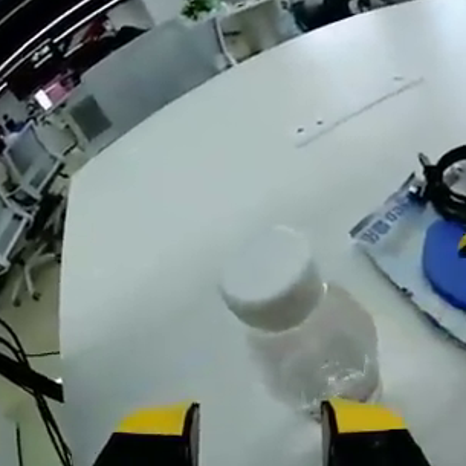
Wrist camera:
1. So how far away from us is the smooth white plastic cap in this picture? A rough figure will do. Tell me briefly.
Roughly 90 mm.
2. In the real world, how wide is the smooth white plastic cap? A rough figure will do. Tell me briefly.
Looks like 29 mm.
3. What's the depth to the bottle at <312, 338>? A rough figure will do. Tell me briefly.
Approximately 108 mm.
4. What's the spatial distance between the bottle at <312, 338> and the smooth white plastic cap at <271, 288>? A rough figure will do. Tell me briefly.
approx 30 mm
